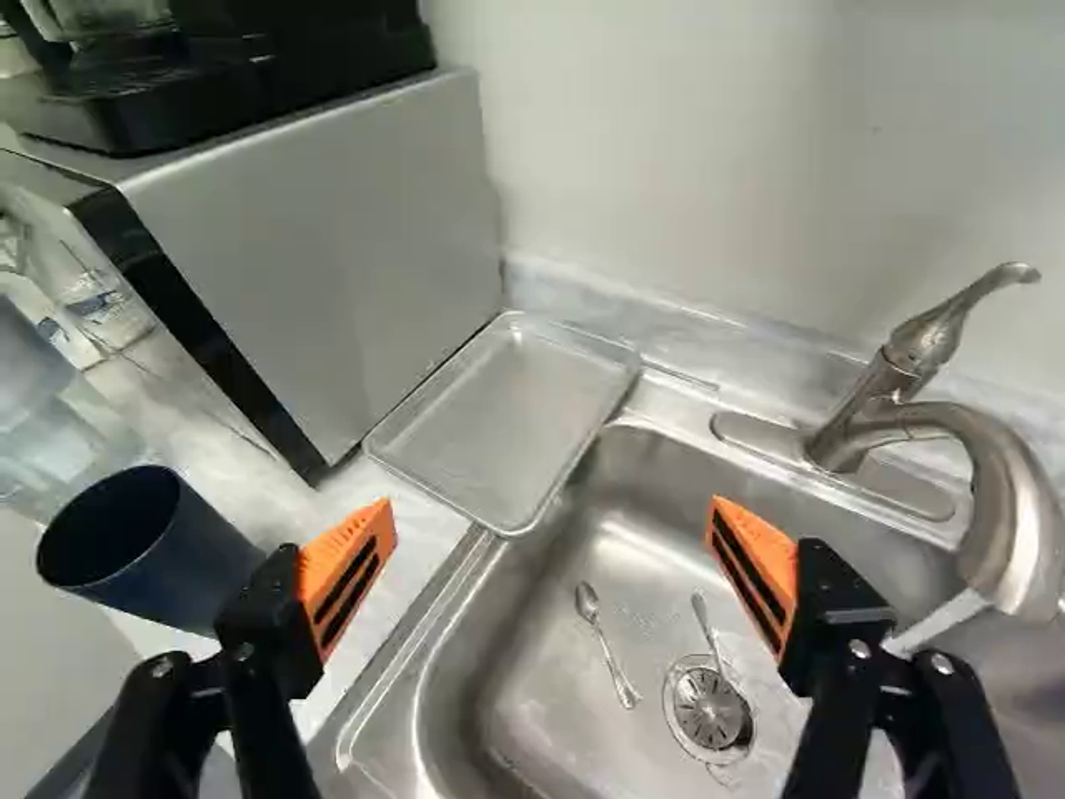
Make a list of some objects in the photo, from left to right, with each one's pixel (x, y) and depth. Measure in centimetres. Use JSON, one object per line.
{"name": "dark blue cup", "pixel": [140, 540], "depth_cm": 29.7}
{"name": "silver microwave", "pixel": [317, 265], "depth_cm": 33.3}
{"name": "metal tray", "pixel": [496, 431], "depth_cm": 50.5}
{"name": "stainless steel sink", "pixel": [539, 663], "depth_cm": 51.3}
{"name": "metal spoon", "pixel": [586, 600], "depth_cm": 55.7}
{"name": "metal sink strainer", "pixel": [711, 719], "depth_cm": 48.4}

